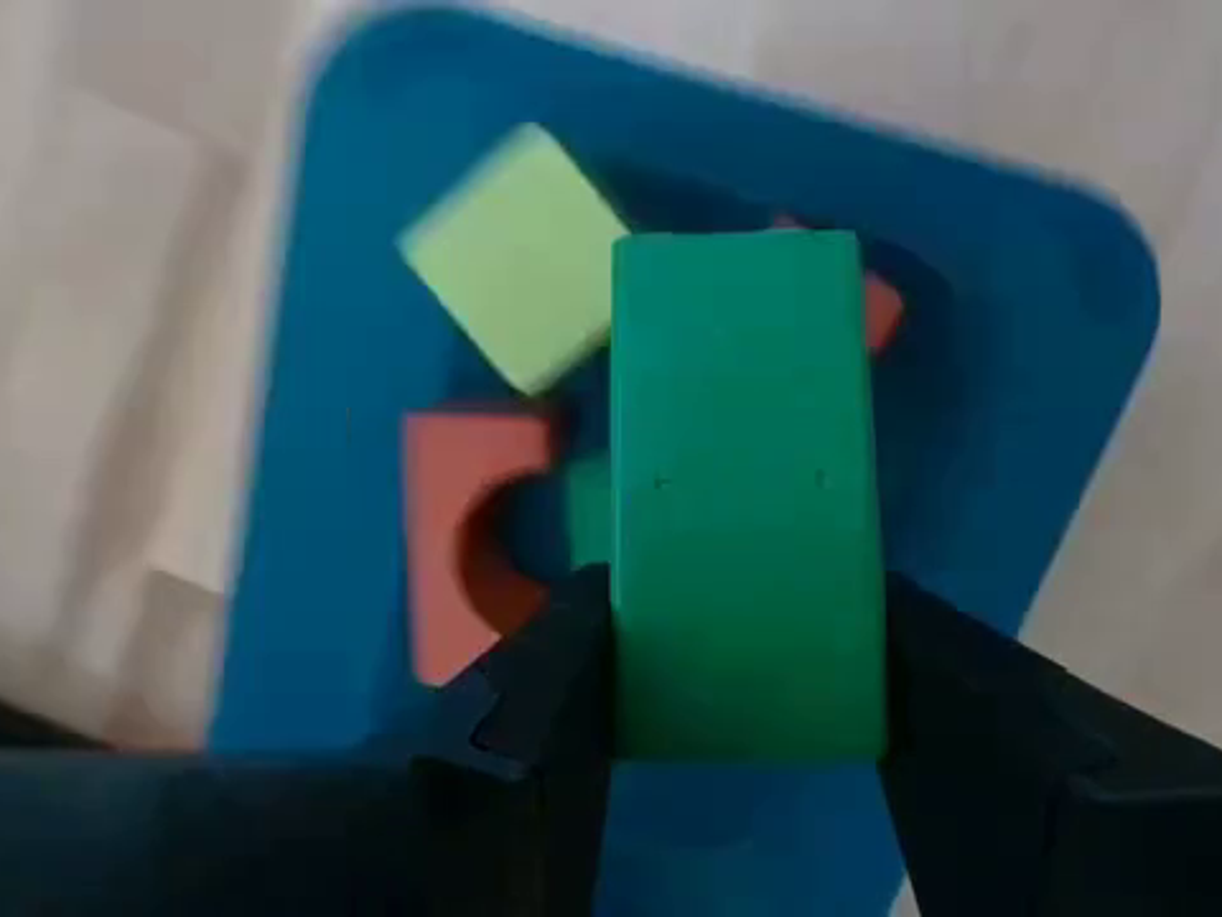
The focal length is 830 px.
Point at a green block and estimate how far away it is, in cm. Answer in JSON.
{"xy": [747, 576], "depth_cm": 8.7}
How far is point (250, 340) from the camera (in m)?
0.195
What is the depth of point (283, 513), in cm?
14.6
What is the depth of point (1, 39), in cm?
18.1
